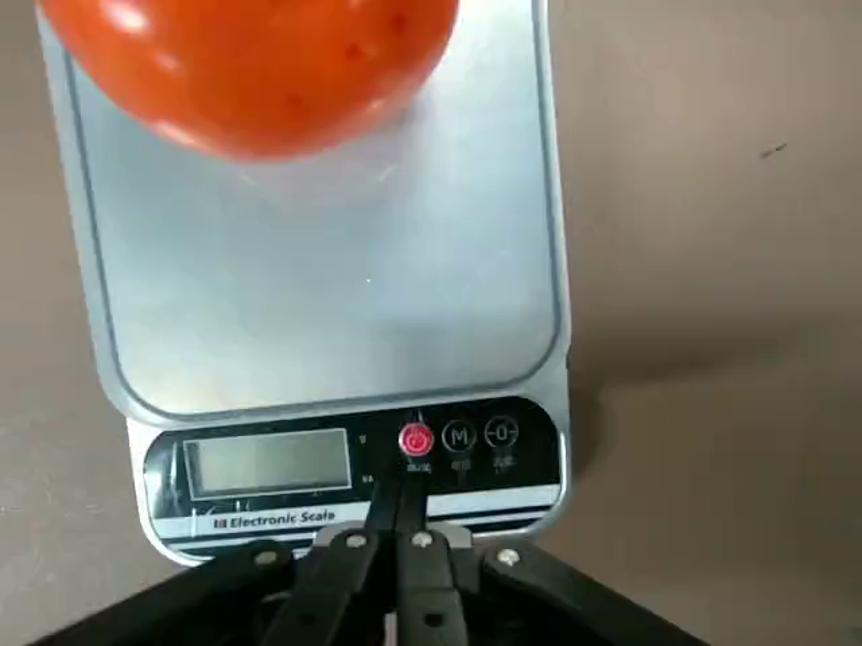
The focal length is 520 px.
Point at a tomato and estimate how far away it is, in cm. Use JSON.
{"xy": [256, 67], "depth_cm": 9.5}
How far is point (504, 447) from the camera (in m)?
0.181
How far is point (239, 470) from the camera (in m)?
0.177
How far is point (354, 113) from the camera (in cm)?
10.9
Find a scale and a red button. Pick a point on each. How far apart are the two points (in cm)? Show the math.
Scale: at (337, 298), depth ≈ 15.8 cm
Red button: at (415, 440), depth ≈ 17.9 cm
Offset across the image ≈ 5.3 cm
Depth offset = 17.9 − 15.8 = 2.1 cm
Total distance = √(offset across the image² + depth offset²) = √(5.3² + 2.1²) = 5.7 cm
